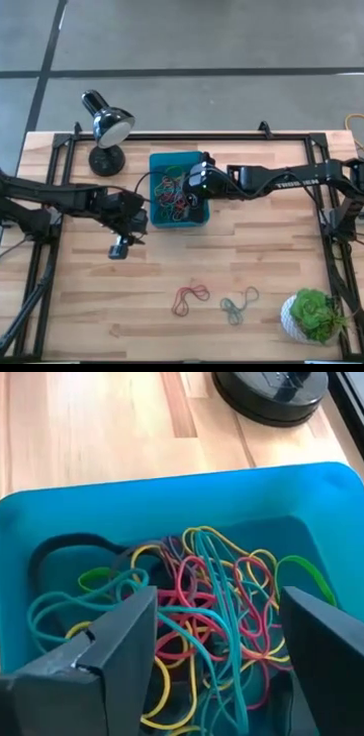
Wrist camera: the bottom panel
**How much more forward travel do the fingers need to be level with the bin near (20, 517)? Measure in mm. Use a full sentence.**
The gripper's remaining advance to be level with the bin near (20, 517) is 99 mm.

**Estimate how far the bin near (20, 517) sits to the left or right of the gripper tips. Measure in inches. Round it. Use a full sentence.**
The side-to-side move that centers the gripper on the bin near (20, 517) is 5 in left.

